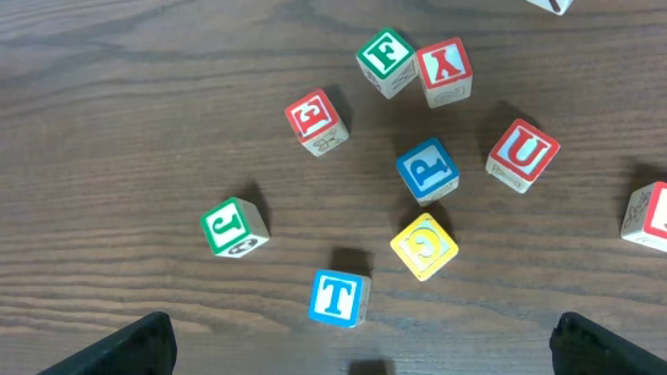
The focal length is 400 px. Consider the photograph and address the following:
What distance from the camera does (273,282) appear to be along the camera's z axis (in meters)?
0.283

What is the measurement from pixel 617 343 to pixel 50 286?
39.2 cm

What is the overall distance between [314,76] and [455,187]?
0.138 meters

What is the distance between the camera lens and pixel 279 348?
0.271m

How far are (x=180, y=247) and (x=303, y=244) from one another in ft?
0.327

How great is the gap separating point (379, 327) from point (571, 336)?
18.5 centimetres

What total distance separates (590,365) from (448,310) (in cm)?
18.0

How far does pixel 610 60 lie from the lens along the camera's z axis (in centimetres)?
25.1

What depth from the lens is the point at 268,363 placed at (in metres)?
0.271

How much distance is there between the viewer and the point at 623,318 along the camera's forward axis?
8.56 inches

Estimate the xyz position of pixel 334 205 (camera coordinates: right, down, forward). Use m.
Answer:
(0.001, 0.013, 0.282)

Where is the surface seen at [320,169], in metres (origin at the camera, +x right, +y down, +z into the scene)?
(-0.009, -0.013, 0.291)

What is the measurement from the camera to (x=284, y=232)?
28.9cm

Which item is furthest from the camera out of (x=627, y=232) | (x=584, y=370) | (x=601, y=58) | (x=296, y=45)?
(x=296, y=45)

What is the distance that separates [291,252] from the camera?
0.931ft

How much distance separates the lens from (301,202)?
0.290 m

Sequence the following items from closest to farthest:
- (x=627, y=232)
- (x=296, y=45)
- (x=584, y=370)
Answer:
(x=584, y=370), (x=627, y=232), (x=296, y=45)

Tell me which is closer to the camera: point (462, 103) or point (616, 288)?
point (616, 288)

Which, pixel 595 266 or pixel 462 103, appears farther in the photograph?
pixel 462 103

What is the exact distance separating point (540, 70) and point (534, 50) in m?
0.015

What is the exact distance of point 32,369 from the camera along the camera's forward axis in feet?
1.059

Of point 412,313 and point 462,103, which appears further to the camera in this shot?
point 462,103

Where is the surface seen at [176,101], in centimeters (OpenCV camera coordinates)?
(-13.0, -7.1, 34.1)
